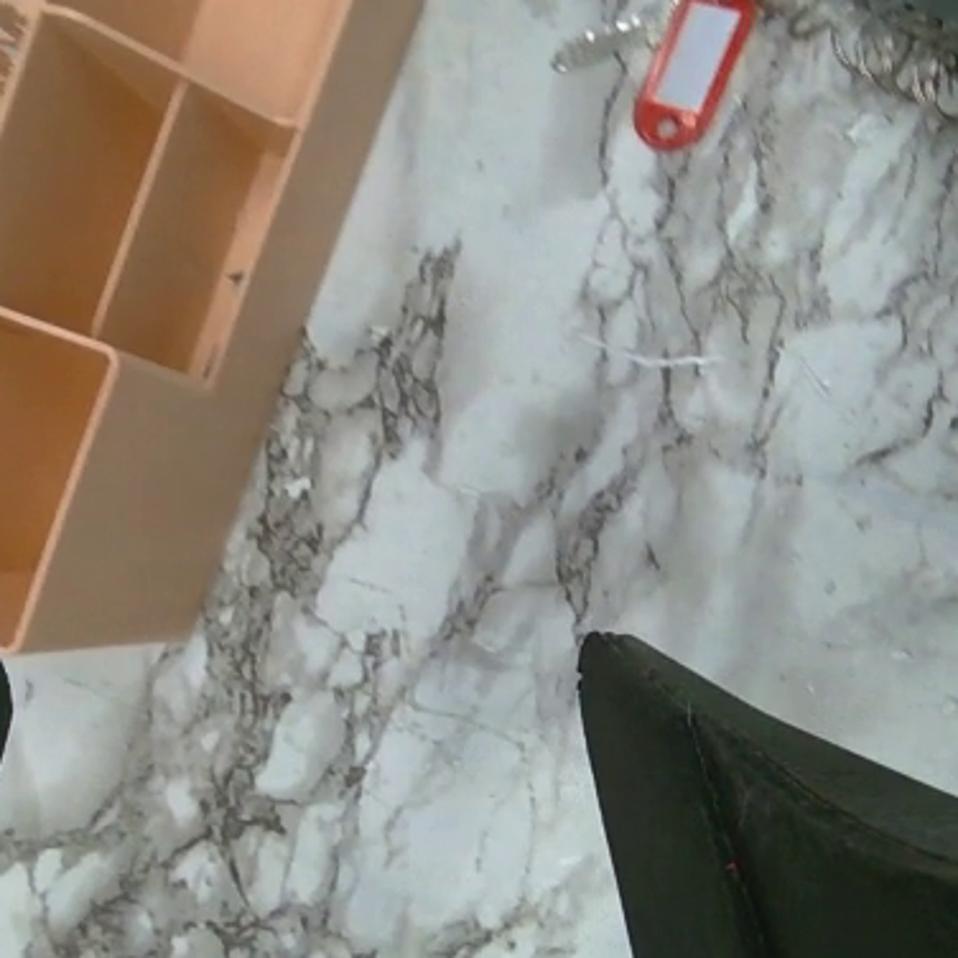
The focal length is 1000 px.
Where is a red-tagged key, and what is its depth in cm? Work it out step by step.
Position in the image: (701, 47)
Edges: (657, 50), (727, 79)
Span in the image = √((727 - 657)² + (79 - 50)²) = 76 px
Actual span ≈ 2.3 cm
Distance from the camera = focal length × actual span / span in the image = 1000 × 2.3 / 76 = 30.3 cm
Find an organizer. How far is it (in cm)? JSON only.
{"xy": [11, 416], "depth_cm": 30.9}
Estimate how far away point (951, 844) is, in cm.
7.1
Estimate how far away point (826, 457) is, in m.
0.27
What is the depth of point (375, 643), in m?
0.31
